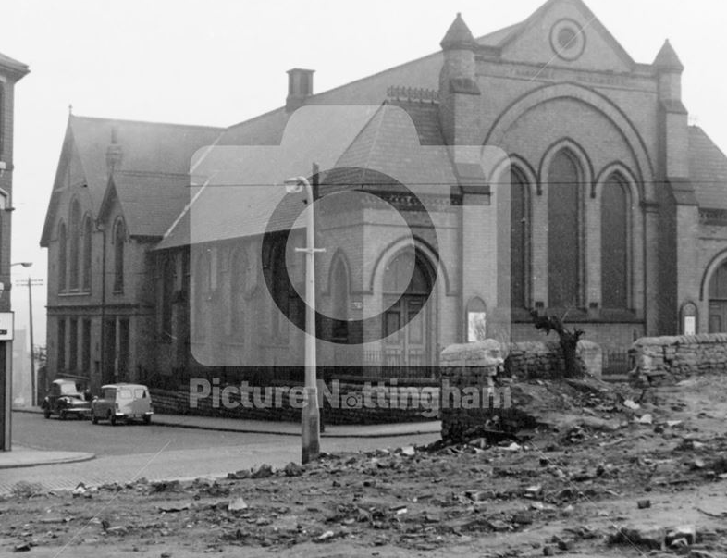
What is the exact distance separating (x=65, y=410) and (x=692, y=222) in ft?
87.2

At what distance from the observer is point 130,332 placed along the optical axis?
51104 mm

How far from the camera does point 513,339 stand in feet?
117

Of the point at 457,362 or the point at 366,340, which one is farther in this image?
the point at 366,340

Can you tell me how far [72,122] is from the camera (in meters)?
58.4

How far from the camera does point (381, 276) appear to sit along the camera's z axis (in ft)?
110

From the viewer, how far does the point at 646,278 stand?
3898 cm

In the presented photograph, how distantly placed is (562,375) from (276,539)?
12266 mm

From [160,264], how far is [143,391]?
1154cm

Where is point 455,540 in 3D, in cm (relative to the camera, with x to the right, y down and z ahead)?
(104, 294, 1203)

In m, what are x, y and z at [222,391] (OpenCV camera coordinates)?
(-5.66, 4.52, 42.67)

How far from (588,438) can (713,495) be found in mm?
5475

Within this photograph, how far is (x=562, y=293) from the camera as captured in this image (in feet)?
123

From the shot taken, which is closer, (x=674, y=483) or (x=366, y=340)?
(x=674, y=483)

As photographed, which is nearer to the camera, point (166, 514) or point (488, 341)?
point (166, 514)

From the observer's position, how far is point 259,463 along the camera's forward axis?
23873 mm

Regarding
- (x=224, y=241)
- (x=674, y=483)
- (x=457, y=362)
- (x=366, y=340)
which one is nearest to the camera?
(x=674, y=483)

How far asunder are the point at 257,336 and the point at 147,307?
11.1m

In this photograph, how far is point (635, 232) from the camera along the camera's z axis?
127 feet

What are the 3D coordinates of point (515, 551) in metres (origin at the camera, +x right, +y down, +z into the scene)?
(1.60, 2.86, 11.26)

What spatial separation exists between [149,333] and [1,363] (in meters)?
22.3

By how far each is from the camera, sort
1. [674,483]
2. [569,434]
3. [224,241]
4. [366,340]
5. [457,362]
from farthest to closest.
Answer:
[224,241] → [366,340] → [457,362] → [569,434] → [674,483]

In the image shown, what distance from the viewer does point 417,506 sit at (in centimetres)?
1452
